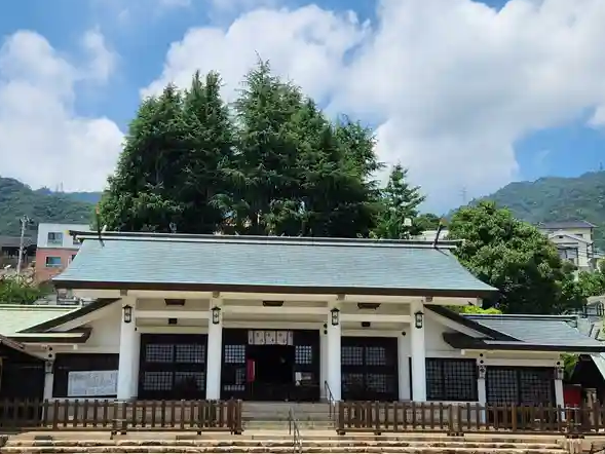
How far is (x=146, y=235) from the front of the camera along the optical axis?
22.5 m

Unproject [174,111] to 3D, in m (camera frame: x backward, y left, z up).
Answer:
(-35.74, 7.18, 6.46)

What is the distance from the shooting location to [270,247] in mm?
22676

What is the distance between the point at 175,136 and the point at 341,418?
74.8ft

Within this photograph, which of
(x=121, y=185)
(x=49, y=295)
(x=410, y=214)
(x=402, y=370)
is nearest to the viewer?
(x=402, y=370)

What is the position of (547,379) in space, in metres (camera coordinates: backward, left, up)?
(-21.31, -8.13, -5.05)

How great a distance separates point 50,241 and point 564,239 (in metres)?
57.6

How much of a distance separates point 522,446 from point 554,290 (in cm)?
2574

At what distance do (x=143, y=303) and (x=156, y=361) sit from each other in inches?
80.4

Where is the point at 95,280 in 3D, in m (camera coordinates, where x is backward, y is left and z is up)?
(-18.14, 5.92, -1.54)

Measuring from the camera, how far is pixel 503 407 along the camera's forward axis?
1685cm

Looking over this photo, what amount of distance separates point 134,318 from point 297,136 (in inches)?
763

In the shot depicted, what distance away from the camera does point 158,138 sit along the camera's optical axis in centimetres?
3510

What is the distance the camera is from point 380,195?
43318mm

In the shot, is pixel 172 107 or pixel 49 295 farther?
pixel 49 295

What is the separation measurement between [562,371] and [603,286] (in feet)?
136

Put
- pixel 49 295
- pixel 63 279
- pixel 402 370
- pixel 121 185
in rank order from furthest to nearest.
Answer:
pixel 49 295 → pixel 121 185 → pixel 402 370 → pixel 63 279

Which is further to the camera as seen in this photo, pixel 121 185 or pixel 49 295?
pixel 49 295

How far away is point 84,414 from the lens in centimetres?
1585

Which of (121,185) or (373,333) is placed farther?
(121,185)

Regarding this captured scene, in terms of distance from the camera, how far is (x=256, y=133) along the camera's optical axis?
3535cm

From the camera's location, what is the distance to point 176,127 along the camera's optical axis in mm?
35069

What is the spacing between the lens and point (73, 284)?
17950 millimetres
